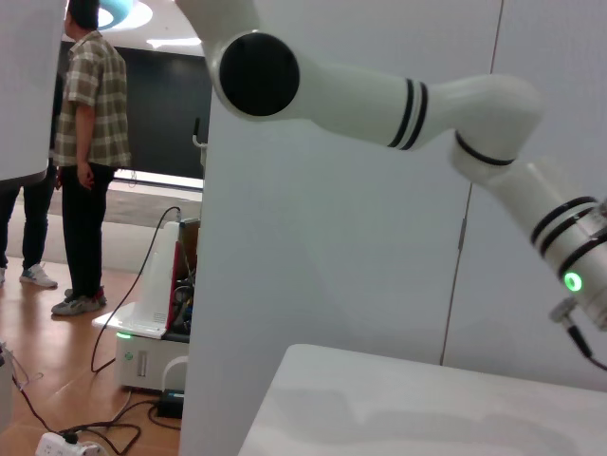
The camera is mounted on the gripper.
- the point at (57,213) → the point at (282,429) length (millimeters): 3865
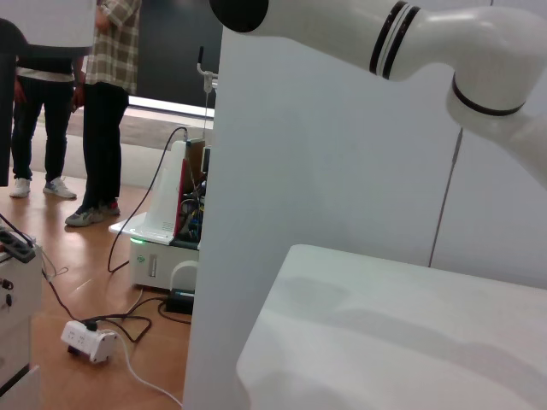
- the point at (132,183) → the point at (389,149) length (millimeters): 3083
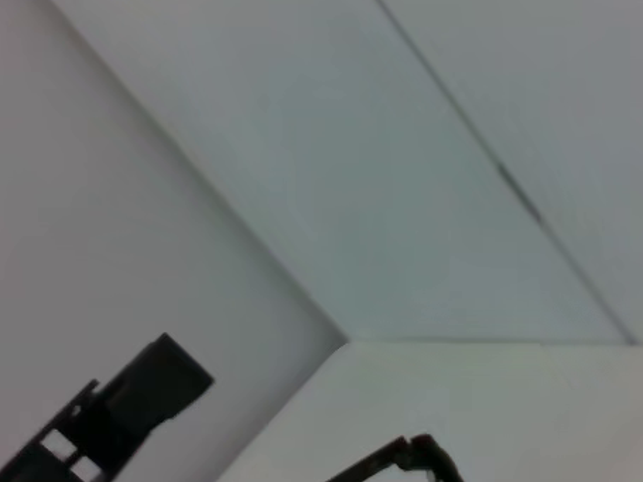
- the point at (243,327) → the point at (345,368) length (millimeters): 107
